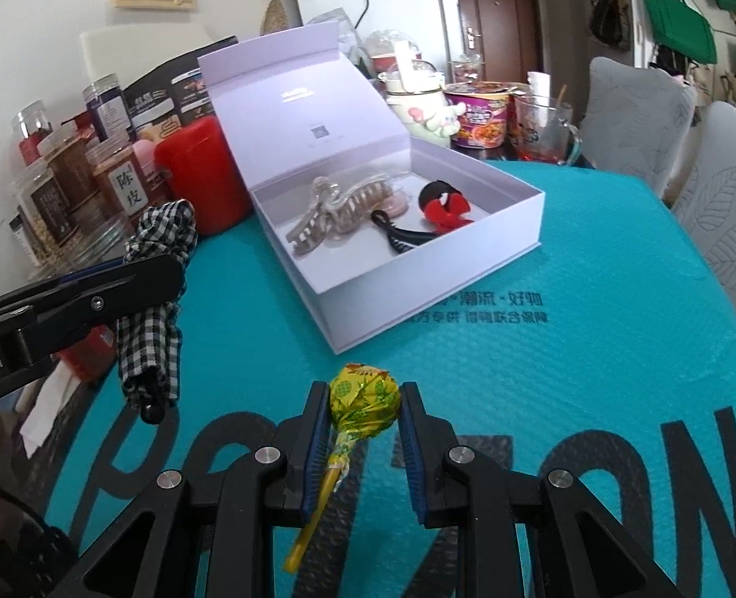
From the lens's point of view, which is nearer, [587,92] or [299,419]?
[299,419]

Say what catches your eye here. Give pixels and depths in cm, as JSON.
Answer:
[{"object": "open white box", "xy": [425, 282], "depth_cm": 24.1}, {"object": "teal table cover", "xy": [587, 367], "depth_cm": 18.9}, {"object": "lollipop", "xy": [365, 400], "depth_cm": 10.5}]

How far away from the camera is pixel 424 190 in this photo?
31.9 cm

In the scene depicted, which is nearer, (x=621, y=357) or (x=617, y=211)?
(x=621, y=357)

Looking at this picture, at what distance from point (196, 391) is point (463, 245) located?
23.6 centimetres

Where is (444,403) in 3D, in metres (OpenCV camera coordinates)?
(0.048, 0.065, 0.195)

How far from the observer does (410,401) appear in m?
0.104

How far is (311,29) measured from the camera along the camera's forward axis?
376mm

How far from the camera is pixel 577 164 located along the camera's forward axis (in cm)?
43.3

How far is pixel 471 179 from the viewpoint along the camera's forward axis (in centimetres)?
33.8

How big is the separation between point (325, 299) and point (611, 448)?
0.677 ft

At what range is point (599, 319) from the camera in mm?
215

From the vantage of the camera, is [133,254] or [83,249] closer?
[133,254]

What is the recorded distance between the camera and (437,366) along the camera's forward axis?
0.710 feet

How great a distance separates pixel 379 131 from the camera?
39.1cm

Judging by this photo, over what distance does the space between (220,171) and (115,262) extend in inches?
11.86

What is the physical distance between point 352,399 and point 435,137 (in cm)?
42.6

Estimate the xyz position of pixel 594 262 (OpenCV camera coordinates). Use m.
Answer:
(0.214, -0.036, 0.259)
